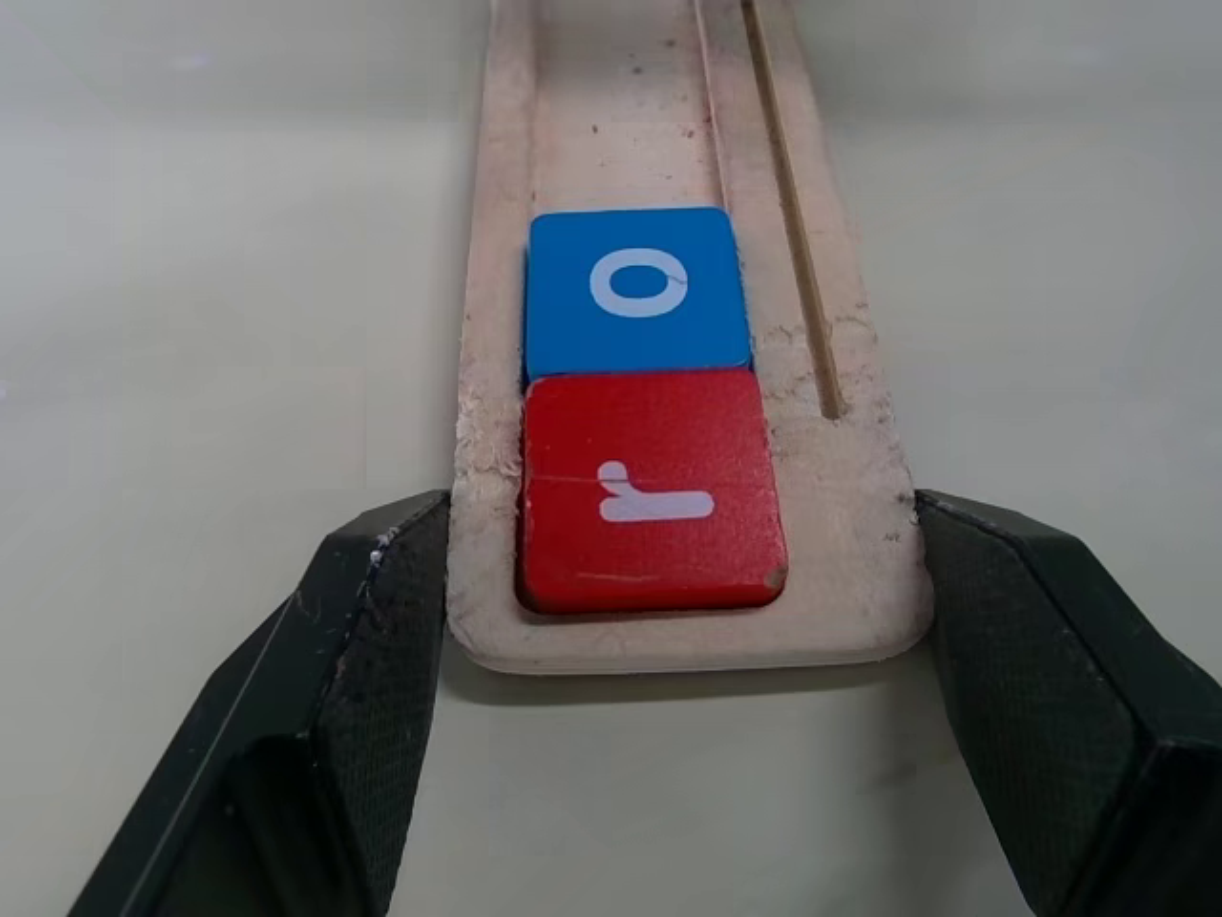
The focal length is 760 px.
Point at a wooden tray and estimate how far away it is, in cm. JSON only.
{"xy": [625, 104], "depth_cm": 13.4}
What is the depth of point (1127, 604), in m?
0.069
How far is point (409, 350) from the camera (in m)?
0.113
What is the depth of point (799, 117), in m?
0.130
